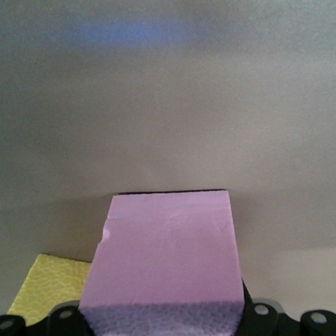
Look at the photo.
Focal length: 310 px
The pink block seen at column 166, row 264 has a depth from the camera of 0.120 m.
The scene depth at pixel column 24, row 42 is 0.126 m.
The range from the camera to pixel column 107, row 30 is 0.121 m.
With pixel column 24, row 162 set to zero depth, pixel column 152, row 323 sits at -0.047 m.
